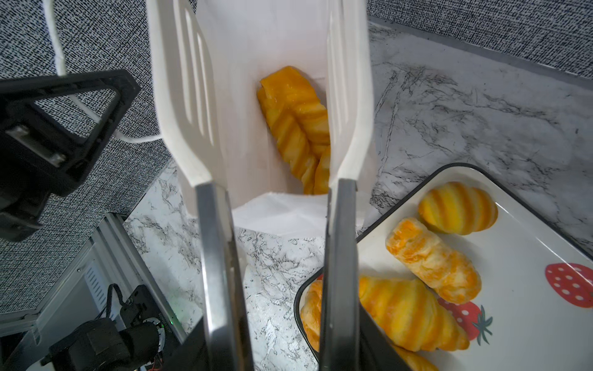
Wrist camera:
what move, relative to the hand itself, reaches the strawberry-print tray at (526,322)
Answer: The fingertips need to go 0.292 metres to the right, 0.178 metres down and 0.100 metres forward.
Robot, is the croissant at (439,264) under 0.1 metres from your finger tips? Write 1 for yes and 0 for no.
Answer: 0
